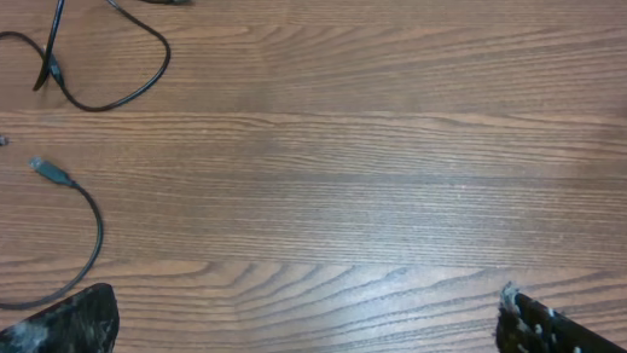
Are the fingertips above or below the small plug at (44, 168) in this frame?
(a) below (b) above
a
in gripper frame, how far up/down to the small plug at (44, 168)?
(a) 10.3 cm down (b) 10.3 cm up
a
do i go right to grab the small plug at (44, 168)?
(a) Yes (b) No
b
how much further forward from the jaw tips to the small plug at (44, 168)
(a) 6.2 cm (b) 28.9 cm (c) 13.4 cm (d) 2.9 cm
b
